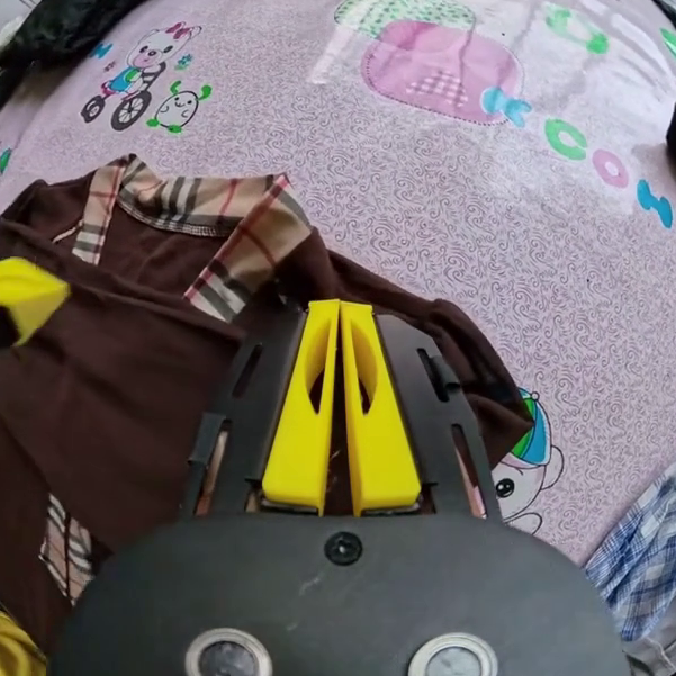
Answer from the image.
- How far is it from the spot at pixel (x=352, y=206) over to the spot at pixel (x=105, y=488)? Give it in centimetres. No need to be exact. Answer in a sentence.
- Going straight from the spot at pixel (x=352, y=206) to the spot at pixel (x=105, y=488) covers 29 centimetres.
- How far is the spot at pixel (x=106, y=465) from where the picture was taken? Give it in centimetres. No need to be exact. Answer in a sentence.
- The estimated depth of the spot at pixel (x=106, y=465) from the camera is 20 centimetres.
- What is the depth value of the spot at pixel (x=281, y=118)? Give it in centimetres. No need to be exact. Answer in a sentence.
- Along the camera's viewing axis, the spot at pixel (x=281, y=118) is 22 centimetres out.
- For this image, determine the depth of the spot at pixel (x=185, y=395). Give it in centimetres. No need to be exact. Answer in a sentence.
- Measured from the camera, the spot at pixel (x=185, y=395) is 19 centimetres away.
